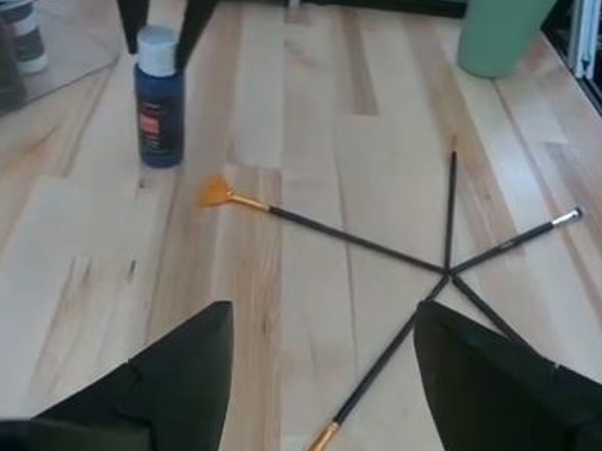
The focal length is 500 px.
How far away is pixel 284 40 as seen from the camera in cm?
51.9

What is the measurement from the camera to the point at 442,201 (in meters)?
0.38

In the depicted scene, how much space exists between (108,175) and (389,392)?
245mm

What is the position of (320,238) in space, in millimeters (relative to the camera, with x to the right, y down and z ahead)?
(13, 9, 343)

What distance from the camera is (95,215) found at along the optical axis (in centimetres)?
33.1

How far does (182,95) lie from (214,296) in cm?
13.9

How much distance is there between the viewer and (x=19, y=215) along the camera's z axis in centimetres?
32.3

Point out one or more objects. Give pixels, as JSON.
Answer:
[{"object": "clear tub", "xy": [43, 73]}]

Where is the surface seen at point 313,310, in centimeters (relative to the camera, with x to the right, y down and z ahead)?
(0.7, 5.2, 30.4)

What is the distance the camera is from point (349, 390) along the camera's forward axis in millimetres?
272

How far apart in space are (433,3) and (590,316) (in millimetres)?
424

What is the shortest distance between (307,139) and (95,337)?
229 millimetres

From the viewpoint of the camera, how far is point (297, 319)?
0.30 metres

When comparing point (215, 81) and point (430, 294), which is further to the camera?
point (215, 81)

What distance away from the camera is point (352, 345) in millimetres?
291

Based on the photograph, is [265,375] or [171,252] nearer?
[265,375]

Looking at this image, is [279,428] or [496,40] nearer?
[279,428]

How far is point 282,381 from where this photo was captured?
10.64 inches
